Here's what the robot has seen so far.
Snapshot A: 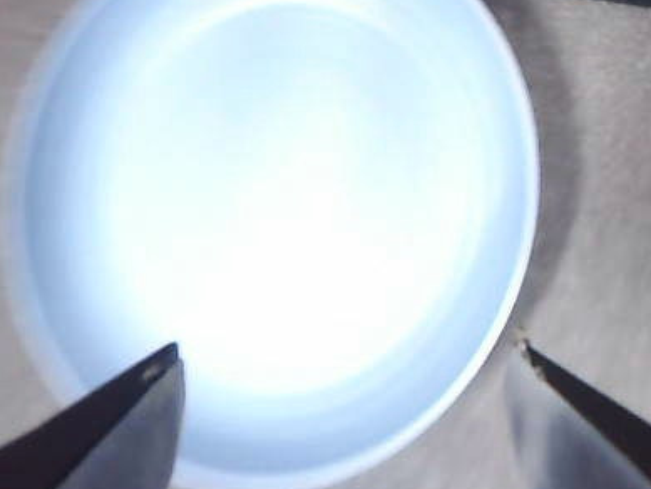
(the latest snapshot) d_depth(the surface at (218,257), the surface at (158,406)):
18 centimetres
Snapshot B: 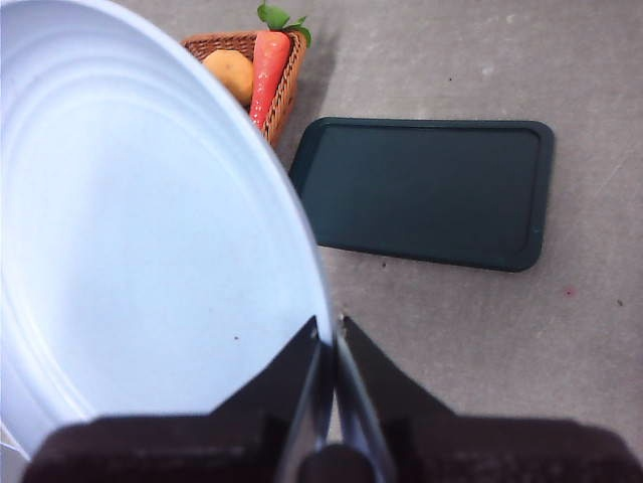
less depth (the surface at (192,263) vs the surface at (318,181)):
The surface at (192,263)
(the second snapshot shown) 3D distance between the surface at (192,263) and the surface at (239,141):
5 centimetres
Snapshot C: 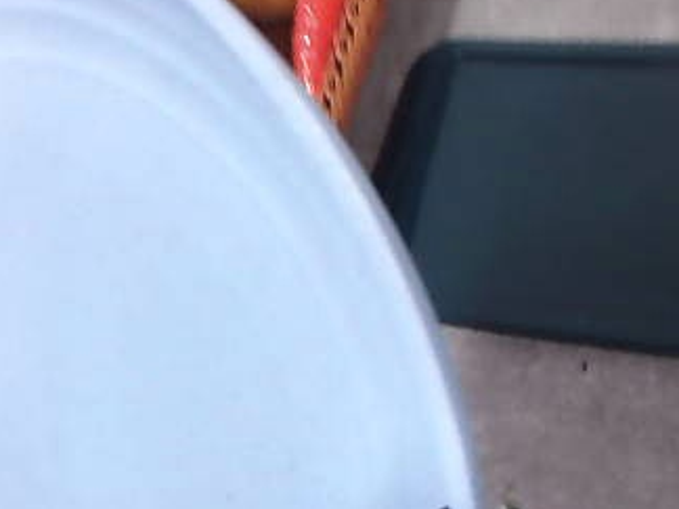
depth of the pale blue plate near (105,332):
17 centimetres
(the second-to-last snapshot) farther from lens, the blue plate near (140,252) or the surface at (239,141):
The blue plate near (140,252)
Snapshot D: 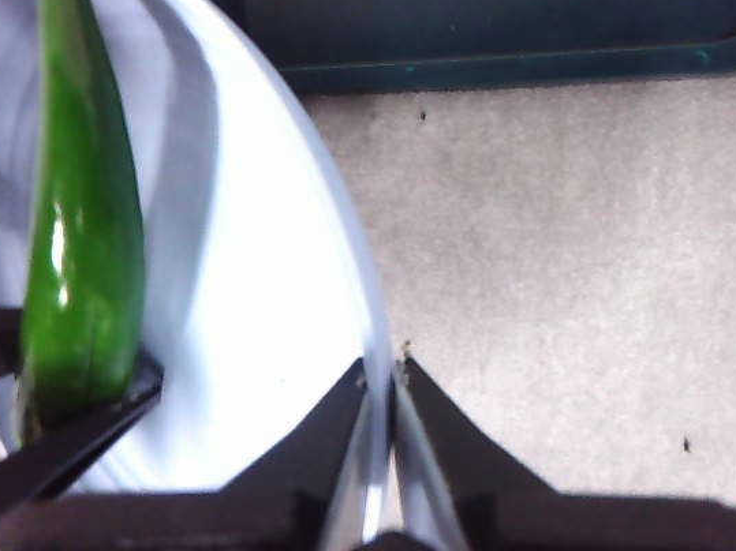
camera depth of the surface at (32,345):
16 centimetres
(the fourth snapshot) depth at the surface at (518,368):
26 centimetres
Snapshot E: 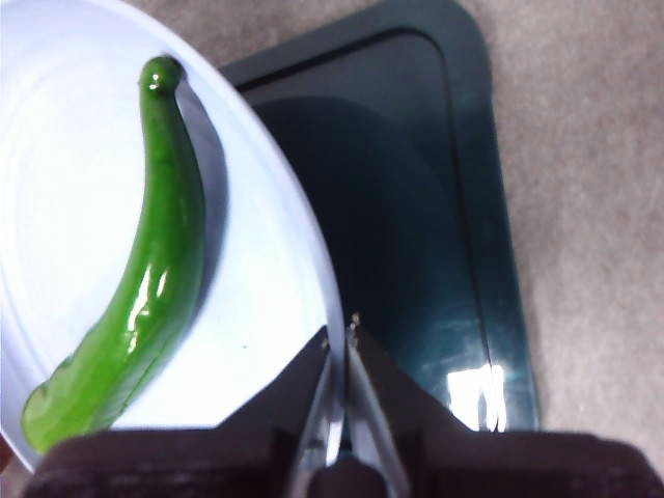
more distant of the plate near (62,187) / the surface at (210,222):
The plate near (62,187)
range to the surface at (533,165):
15 centimetres
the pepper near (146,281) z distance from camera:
15 centimetres
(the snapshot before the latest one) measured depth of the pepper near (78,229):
15 centimetres
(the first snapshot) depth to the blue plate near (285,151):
28 centimetres
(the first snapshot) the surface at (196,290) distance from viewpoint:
29 centimetres
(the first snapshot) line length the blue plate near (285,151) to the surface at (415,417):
11 centimetres
